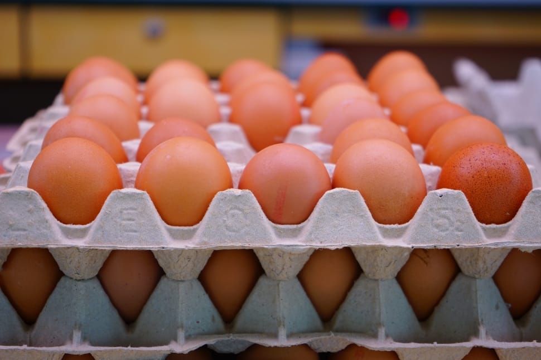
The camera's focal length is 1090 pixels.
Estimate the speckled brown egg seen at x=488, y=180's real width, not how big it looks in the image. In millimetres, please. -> Around 41 mm across.
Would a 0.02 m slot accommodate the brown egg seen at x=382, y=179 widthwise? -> No.
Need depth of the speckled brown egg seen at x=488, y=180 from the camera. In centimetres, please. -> Maybe 51.6 cm.
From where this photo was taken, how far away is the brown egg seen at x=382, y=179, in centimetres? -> 51.5 cm from the camera.
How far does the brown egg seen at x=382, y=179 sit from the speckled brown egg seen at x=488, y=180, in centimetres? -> It's about 5.1 cm.
